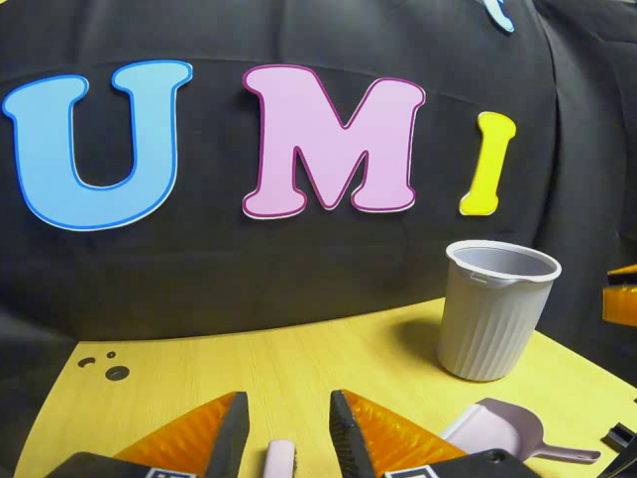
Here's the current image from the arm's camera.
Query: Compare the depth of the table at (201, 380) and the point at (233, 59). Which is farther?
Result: The table at (201, 380).
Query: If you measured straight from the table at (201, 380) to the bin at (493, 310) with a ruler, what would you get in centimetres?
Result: 49 cm.
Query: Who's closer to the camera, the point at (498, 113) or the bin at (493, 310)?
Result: The bin at (493, 310).
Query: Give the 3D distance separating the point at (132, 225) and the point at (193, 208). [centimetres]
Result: 10 cm.
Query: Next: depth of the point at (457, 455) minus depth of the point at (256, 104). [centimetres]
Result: -33 cm.
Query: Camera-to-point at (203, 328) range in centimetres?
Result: 56 cm.
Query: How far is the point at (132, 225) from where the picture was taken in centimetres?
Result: 42 cm.
